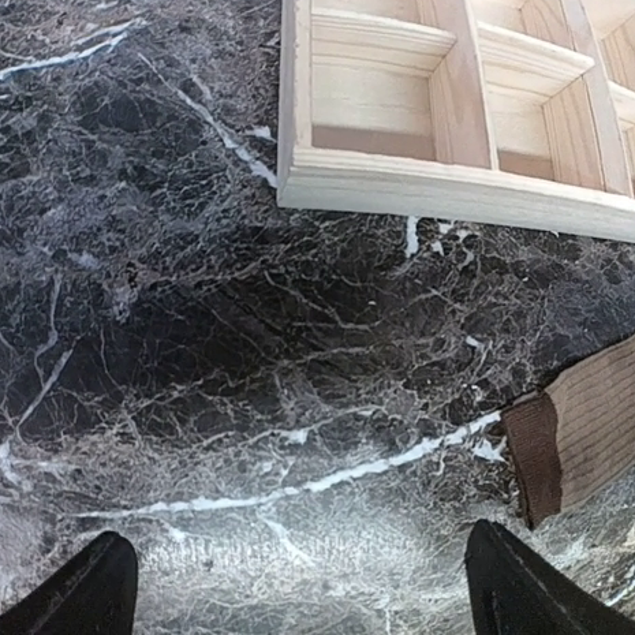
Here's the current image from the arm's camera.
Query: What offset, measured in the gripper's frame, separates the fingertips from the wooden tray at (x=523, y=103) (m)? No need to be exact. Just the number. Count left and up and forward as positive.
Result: (-0.13, +0.10, +0.19)
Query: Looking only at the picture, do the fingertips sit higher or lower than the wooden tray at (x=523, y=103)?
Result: lower
